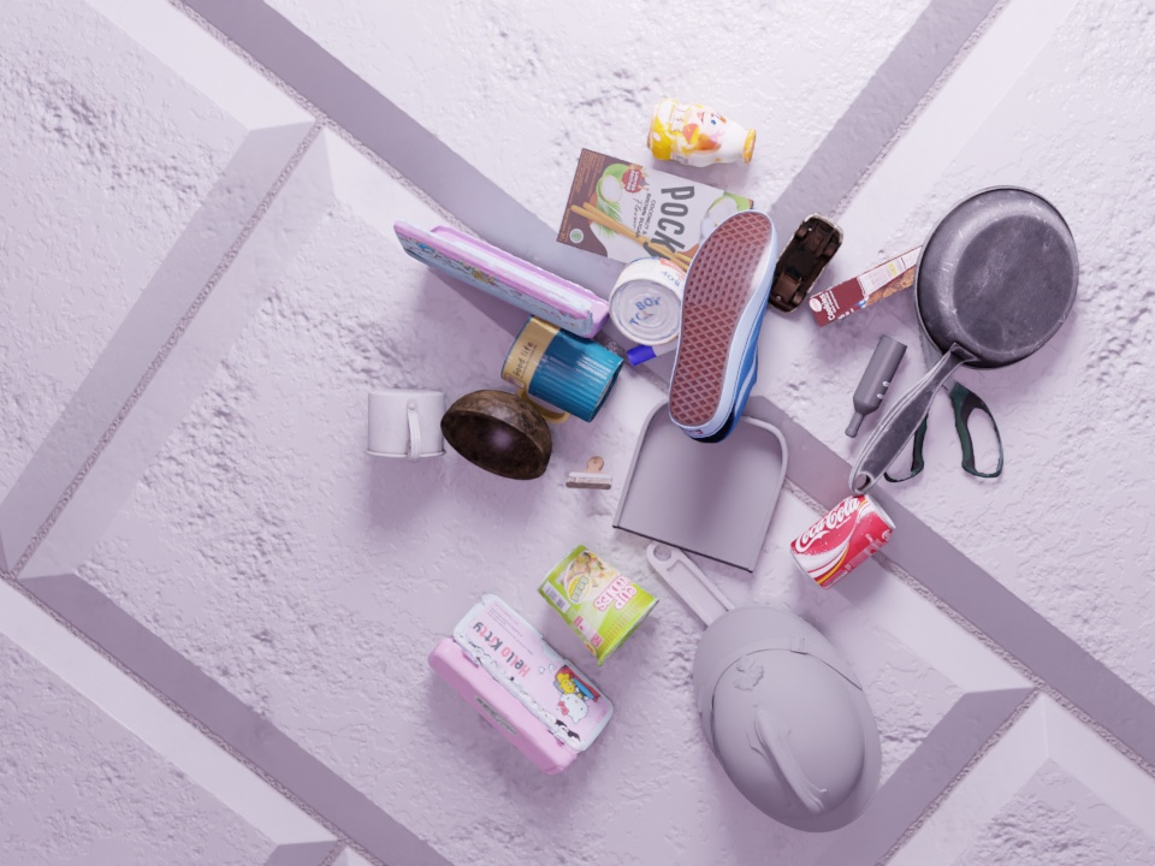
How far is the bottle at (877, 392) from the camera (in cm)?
117.1
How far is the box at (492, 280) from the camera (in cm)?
112.8
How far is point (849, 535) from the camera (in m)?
1.148
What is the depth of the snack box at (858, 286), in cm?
114.5
